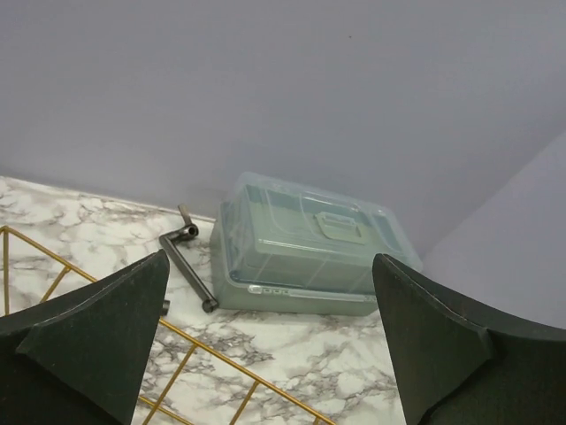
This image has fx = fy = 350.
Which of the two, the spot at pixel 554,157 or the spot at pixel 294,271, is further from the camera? My answer is the spot at pixel 554,157.
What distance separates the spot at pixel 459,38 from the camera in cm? Looks like 64.1cm.
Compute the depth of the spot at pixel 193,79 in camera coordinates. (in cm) The camera is 60.8cm from the spot at pixel 193,79.
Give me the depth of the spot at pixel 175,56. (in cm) The camera is 57.6cm from the spot at pixel 175,56.
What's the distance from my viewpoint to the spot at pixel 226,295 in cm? It's 64.3cm away.
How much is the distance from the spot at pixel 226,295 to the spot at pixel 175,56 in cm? About 42.6cm, straight-line.
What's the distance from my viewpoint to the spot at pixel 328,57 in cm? Around 62.3cm.
